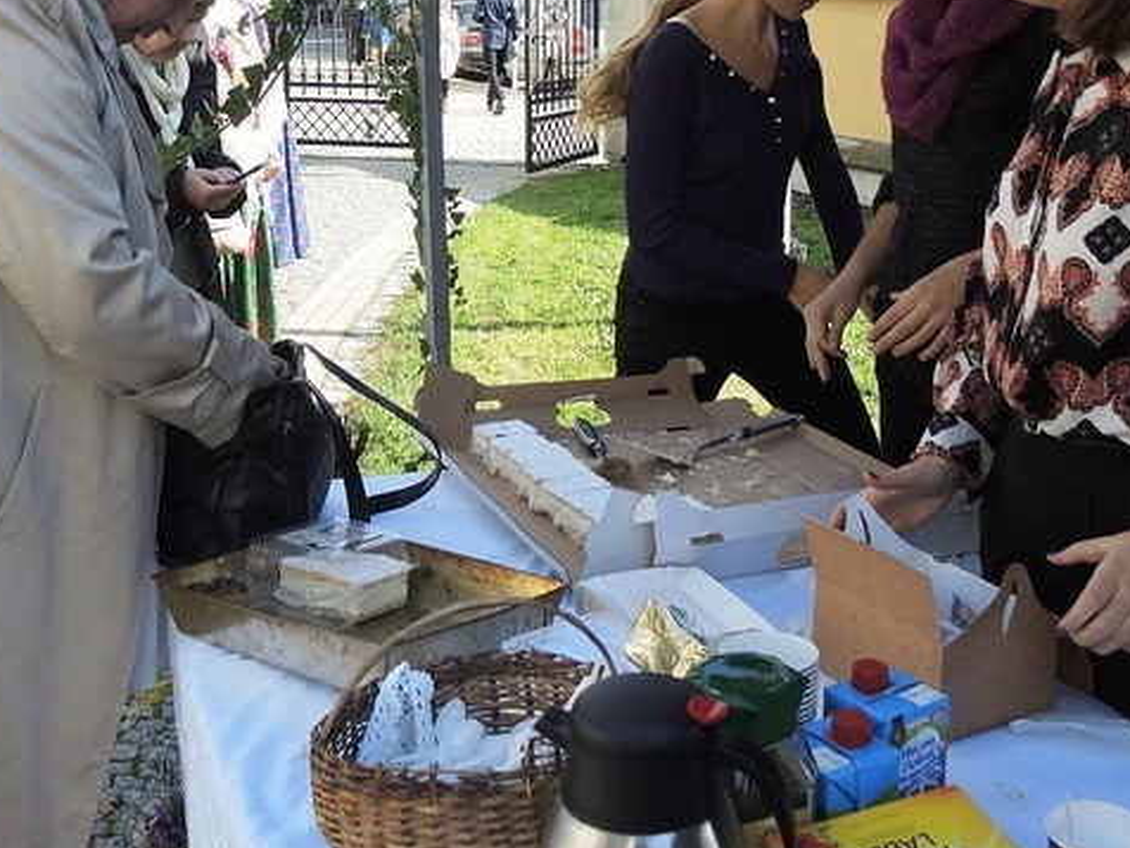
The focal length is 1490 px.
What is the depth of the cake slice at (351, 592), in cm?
166.5
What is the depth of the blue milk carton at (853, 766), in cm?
114.9
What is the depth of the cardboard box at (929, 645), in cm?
142.5
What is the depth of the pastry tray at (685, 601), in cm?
167.5
